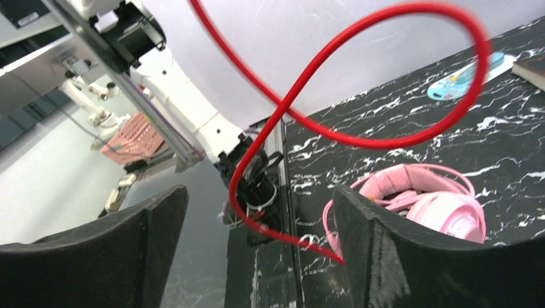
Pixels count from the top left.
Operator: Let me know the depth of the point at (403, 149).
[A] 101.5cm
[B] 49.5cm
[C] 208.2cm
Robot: [B]
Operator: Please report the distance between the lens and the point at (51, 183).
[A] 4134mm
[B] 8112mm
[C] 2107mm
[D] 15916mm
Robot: [C]
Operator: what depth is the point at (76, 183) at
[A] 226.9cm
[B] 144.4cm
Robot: [A]
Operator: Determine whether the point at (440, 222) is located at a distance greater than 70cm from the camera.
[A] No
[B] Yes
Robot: [A]
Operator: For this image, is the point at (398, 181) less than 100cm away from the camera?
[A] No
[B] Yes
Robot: [B]
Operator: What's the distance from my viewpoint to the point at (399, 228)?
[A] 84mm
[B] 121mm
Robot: [A]
